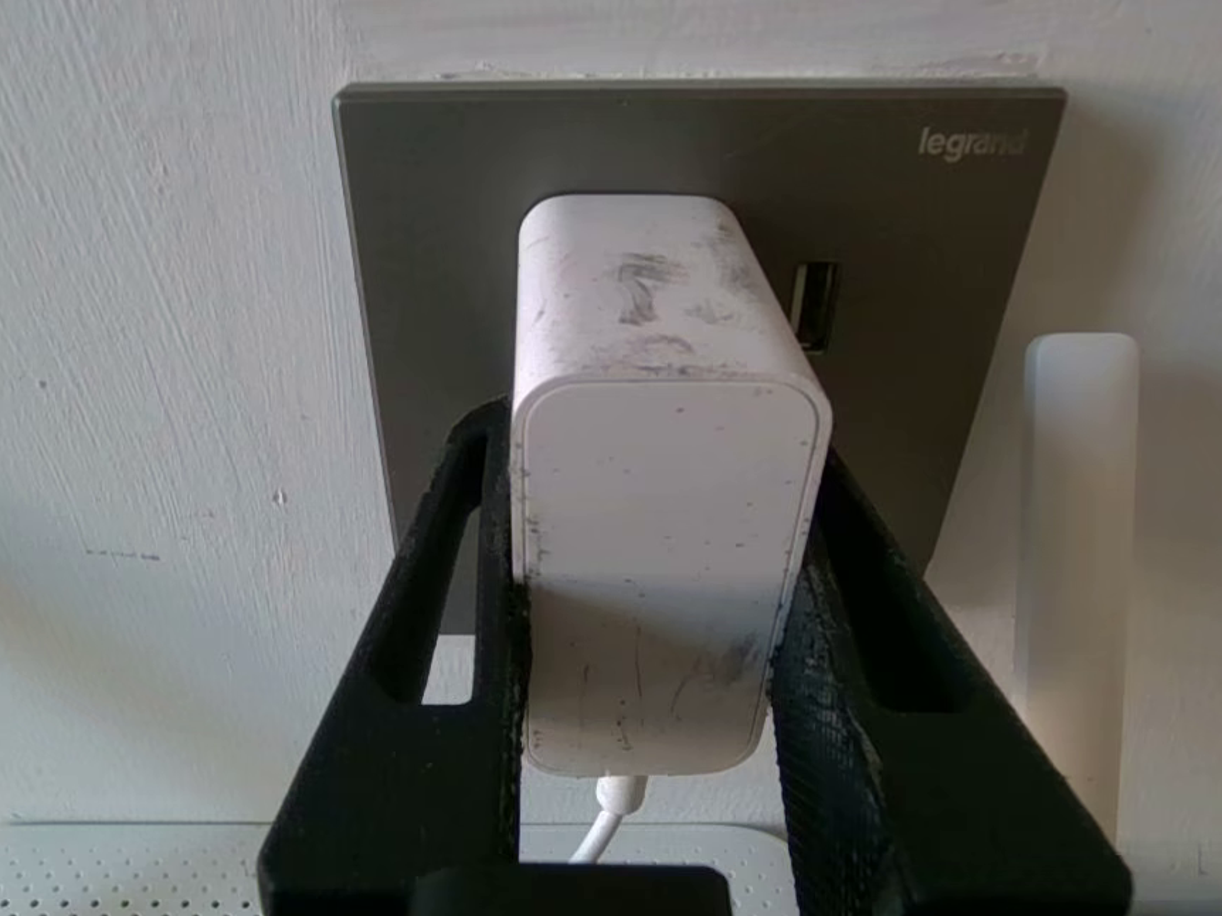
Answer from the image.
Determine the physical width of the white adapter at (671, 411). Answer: 3.1 centimetres
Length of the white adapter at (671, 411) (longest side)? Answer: 7.3 centimetres
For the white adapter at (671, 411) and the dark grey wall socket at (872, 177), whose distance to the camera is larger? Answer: The dark grey wall socket
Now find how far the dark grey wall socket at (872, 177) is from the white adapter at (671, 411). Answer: 5.1 centimetres
